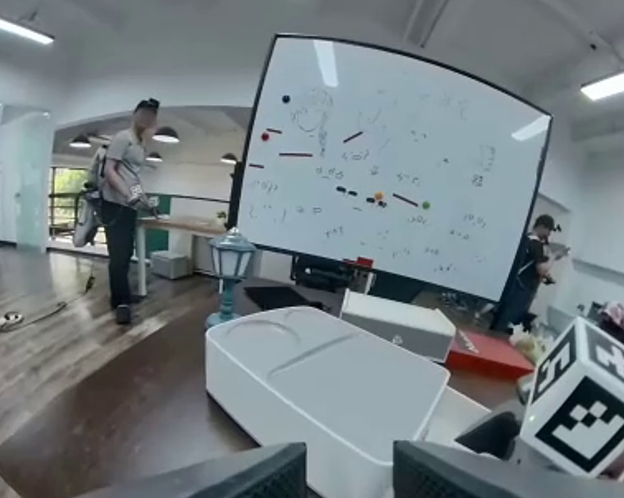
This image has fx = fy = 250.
### How far off is the container at column 335, row 389 from whoever took this picture? Use a full sentence.
From where the picture was taken, the container at column 335, row 389 is about 0.205 metres away.

### What depth does the camera see point column 484, row 142 at? Tell me briefly.
The depth of point column 484, row 142 is 0.832 metres.

### Point column 167, row 111 nearer to the lens than point column 449, row 202? Answer yes or no.
No

### Could you estimate how far point column 477, row 99 is from the camera? Use a full sentence.
The camera sees point column 477, row 99 at a depth of 0.820 metres.

### How far from the camera would you say point column 217, row 195 is? Use a full sentence.
From where the picture was taken, point column 217, row 195 is about 3.651 metres away.

### How far from the camera would you say point column 479, row 187 is? Answer in a sentence.
The distance from the camera to point column 479, row 187 comes out to 0.849 metres.

### How far is point column 289, row 197 from where the picture was taken? Use a full sentence.
Looking through the camera, point column 289, row 197 is about 0.972 metres away.

### Estimate the real-world distance between point column 477, row 99 and the container at column 335, row 389. Use a full sentence.
In the real scene, point column 477, row 99 and the container at column 335, row 389 are separated by 1.130 metres, point to point.

